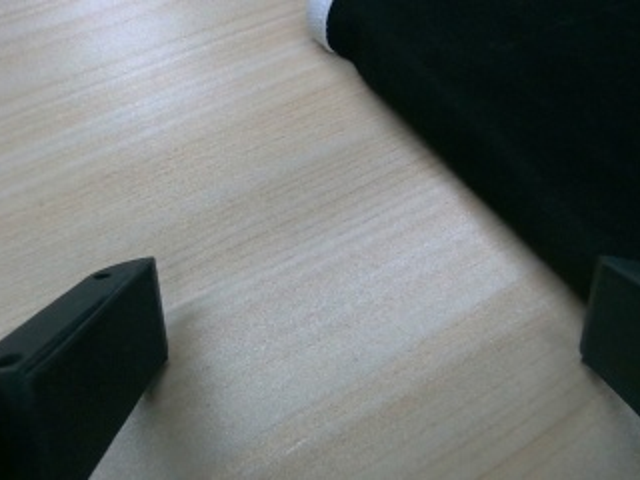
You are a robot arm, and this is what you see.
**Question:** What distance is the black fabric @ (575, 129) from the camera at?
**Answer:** 11.5cm

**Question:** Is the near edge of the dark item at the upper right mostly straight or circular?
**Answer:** Mostly straight

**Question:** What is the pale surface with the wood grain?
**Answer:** A tabletop

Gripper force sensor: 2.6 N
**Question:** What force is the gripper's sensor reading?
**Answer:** The gripper's force sensor reads 2.6 N.

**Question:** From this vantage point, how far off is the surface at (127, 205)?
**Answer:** 11.8cm

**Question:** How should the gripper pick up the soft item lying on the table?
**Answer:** Pinch its edge gently and lift

